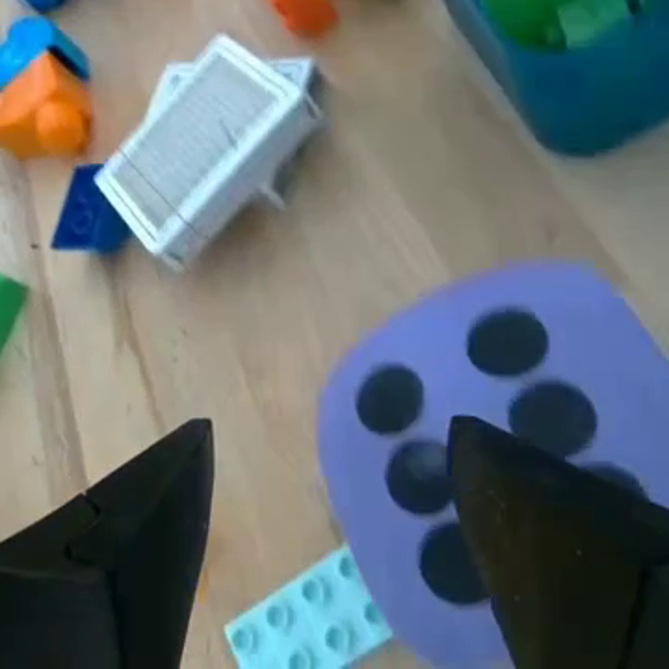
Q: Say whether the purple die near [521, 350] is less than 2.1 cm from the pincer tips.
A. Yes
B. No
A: B
